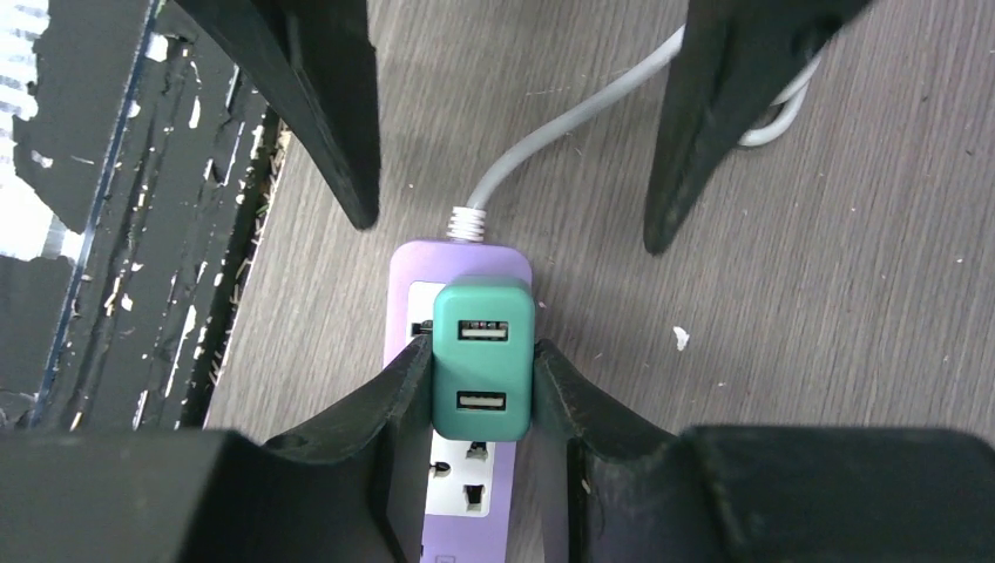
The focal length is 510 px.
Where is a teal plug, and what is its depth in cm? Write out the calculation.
Location: (485, 307)
Opposite edges: (434, 358), (532, 358)
Size in the image = 532 − 434 = 98 px
Actual size ≈ 2.4 cm
Distance from the camera = focal length × actual size / size in the image = 510 × 2.4 / 98 = 12.5 cm
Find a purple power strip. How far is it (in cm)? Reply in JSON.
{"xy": [461, 538], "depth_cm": 17.7}
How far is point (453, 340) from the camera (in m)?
0.126
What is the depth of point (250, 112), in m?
0.223
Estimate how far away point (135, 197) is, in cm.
22.0
